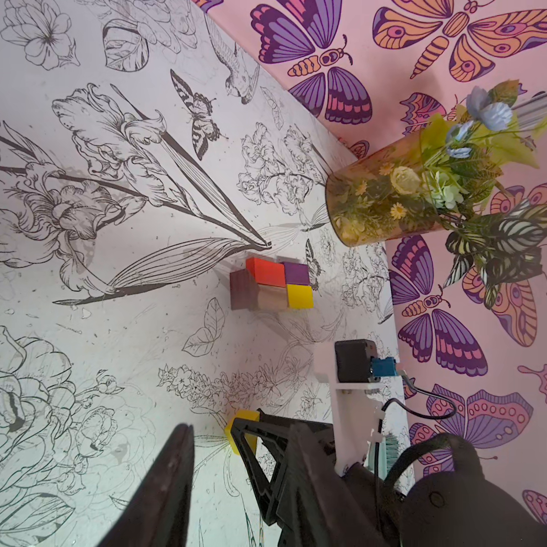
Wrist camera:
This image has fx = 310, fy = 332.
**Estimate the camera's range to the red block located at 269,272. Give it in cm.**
39.1 cm

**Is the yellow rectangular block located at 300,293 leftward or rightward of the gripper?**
Right

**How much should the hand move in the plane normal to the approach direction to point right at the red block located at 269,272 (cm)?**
3.2 cm to the right / 9.2 cm down

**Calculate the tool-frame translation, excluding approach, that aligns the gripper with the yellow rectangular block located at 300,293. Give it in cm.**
7.9 cm to the right / 13.7 cm down

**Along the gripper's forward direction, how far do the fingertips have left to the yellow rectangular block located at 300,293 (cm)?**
31.1 cm

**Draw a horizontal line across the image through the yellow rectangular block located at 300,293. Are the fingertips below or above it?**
Below

